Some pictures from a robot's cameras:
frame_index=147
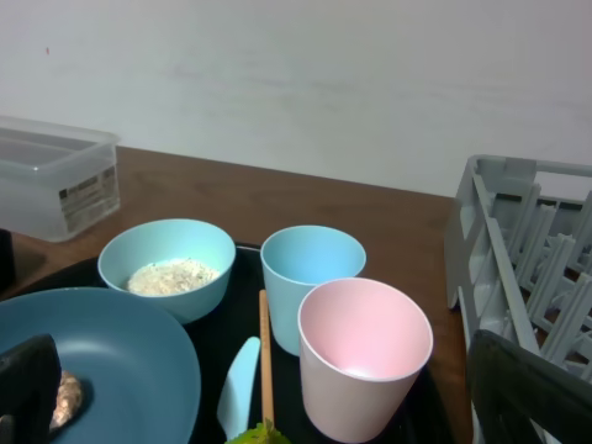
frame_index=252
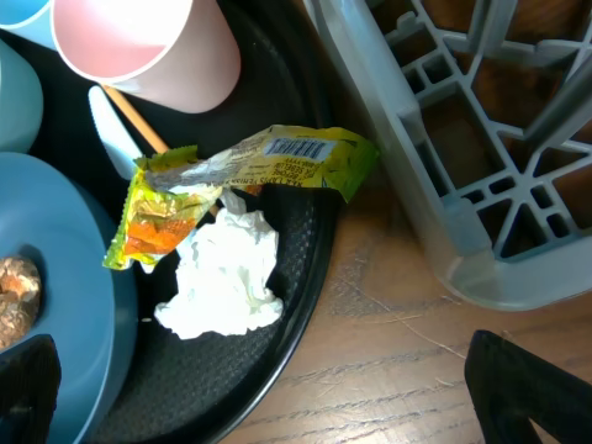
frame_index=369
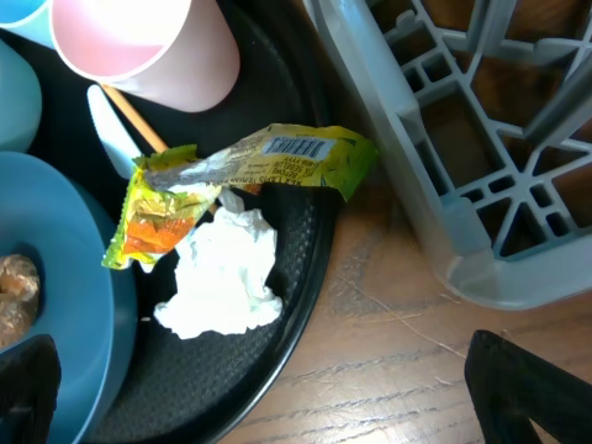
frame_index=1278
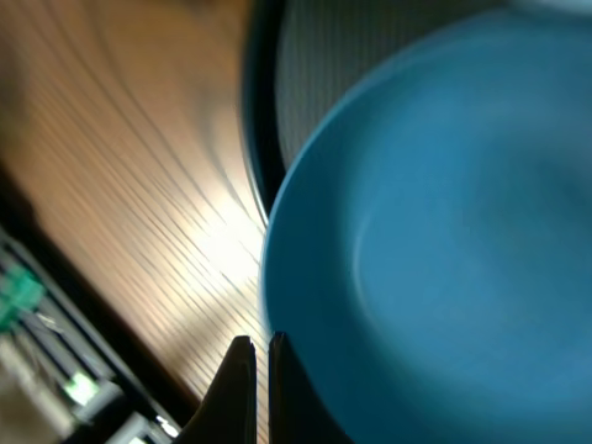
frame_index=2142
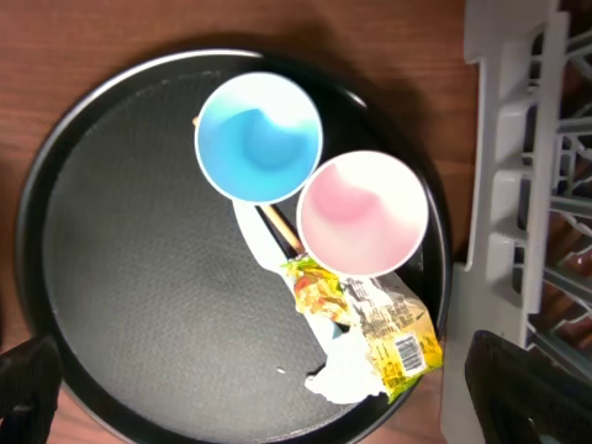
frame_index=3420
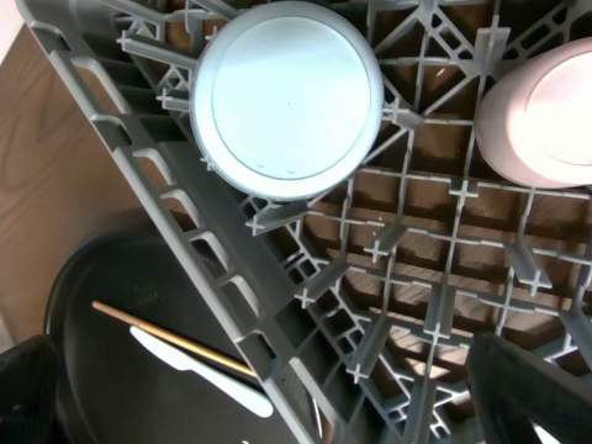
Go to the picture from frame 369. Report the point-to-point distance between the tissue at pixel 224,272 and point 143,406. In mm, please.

Best guess: 104 mm.

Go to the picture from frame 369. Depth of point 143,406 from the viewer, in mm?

The depth is 234 mm.

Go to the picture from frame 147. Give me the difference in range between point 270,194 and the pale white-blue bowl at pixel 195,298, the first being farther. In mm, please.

About 262 mm further away.

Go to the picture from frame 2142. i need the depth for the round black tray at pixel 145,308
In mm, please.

Maybe 346 mm.

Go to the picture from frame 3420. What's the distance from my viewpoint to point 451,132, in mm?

Its depth is about 280 mm.

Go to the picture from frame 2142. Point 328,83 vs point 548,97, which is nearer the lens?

Pretty sure it's point 548,97.

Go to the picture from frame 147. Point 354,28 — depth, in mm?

Approximately 533 mm.

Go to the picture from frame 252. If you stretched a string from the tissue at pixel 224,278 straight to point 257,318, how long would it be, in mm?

28 mm or so.

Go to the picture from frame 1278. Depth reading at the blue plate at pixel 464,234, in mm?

Its depth is about 191 mm.

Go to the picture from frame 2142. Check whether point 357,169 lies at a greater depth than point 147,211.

nope

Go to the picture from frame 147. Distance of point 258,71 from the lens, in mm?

The camera is 594 mm from point 258,71.

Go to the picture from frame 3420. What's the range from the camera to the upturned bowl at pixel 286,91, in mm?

About 200 mm from the camera.

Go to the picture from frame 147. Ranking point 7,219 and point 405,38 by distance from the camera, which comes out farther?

It would be point 405,38.

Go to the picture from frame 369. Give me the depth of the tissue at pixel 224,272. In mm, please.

Roughly 208 mm from the viewpoint.

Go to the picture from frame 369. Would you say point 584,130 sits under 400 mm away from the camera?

yep

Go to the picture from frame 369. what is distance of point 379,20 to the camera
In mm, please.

The camera is 224 mm from point 379,20.

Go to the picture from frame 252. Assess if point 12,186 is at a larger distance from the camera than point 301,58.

yep

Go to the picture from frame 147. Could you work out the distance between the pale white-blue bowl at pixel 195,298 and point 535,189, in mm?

Approximately 343 mm.

